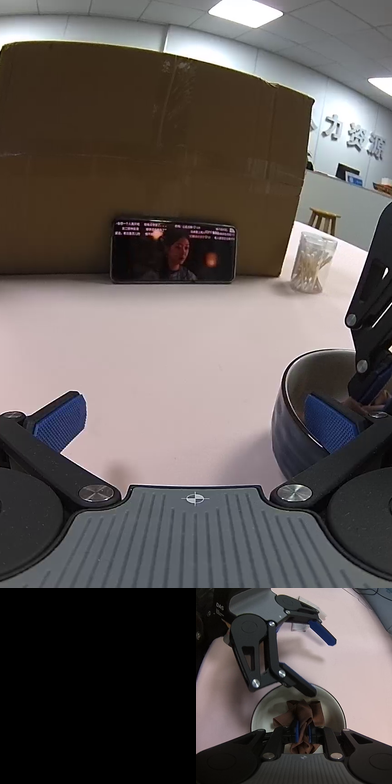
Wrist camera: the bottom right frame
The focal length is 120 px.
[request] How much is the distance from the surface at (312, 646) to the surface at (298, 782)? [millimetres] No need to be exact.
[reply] 236
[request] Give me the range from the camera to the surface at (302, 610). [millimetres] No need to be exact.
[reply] 146
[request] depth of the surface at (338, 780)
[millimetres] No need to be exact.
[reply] 35
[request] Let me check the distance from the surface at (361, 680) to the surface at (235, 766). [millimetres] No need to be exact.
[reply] 254
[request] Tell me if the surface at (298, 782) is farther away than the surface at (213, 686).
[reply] Nope.
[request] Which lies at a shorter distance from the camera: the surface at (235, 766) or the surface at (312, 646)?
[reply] surface at (235, 766)
